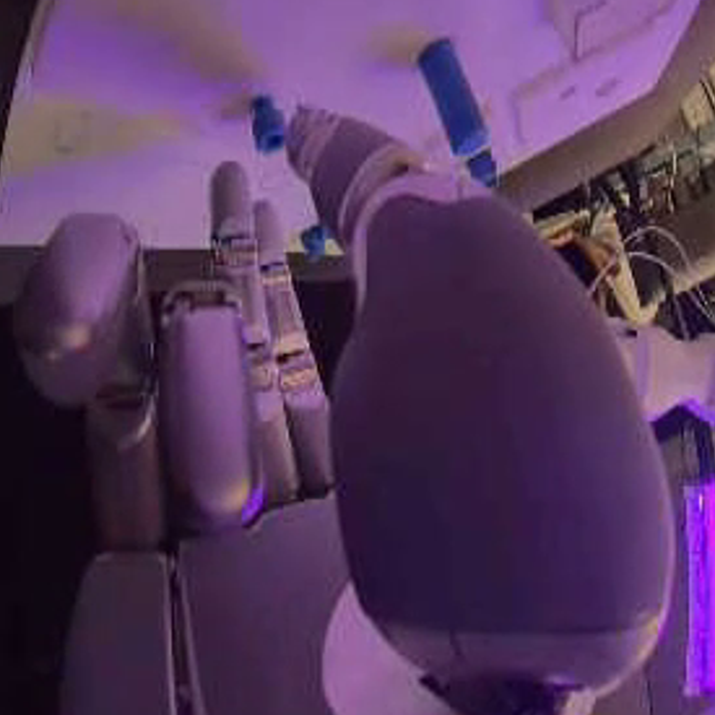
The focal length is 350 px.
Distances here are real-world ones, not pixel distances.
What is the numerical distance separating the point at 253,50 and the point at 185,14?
1.13 inches

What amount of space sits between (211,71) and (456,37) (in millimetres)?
106

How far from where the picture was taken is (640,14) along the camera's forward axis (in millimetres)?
104

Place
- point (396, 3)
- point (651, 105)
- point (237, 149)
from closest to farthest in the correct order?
1. point (396, 3)
2. point (237, 149)
3. point (651, 105)

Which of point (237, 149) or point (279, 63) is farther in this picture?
point (237, 149)

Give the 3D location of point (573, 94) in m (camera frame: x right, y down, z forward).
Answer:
(0.161, -0.148, 0.195)

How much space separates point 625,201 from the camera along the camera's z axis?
65.7 centimetres

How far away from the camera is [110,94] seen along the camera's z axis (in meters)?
0.087

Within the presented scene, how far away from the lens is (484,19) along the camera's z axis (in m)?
0.118

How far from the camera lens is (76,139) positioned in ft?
0.318

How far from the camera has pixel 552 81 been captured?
6.91 inches

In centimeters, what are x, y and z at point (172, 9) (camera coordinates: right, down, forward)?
(-5.5, -7.9, 7.1)

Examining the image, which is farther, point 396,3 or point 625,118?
point 625,118

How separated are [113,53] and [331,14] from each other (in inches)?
2.93

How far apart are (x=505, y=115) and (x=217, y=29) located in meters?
0.204

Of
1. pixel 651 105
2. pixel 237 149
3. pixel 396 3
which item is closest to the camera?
pixel 396 3

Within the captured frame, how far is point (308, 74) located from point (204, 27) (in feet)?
0.158

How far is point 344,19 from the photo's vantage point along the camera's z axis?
0.328ft

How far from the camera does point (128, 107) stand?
97mm

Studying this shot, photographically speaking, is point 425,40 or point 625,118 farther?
point 625,118

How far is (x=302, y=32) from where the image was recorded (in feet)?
0.326

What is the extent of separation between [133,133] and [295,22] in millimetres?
74

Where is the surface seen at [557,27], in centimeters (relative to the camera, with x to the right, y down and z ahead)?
(10.4, -13.1, 12.7)
